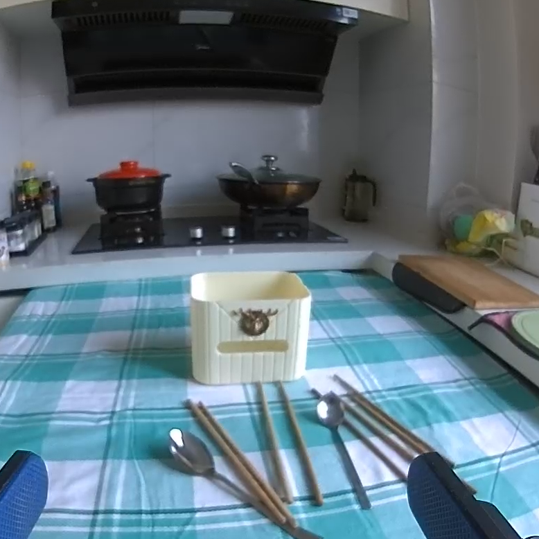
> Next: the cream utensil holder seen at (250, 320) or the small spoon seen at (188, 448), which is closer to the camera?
the small spoon
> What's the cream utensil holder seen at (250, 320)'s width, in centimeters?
15.7 cm
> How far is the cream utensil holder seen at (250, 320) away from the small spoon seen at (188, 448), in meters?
0.192 m
